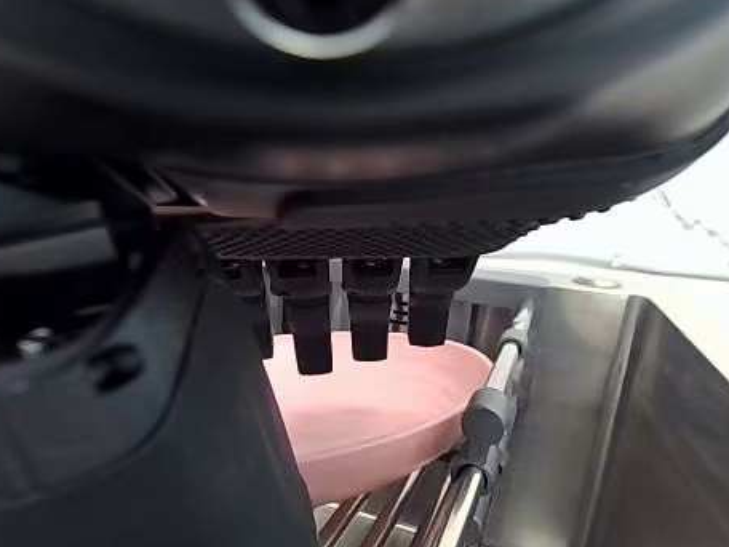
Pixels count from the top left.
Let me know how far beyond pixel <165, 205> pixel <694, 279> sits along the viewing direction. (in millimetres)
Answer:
353 mm.
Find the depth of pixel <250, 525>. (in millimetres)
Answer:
65 mm.
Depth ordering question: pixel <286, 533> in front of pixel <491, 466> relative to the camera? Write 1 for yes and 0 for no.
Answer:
1
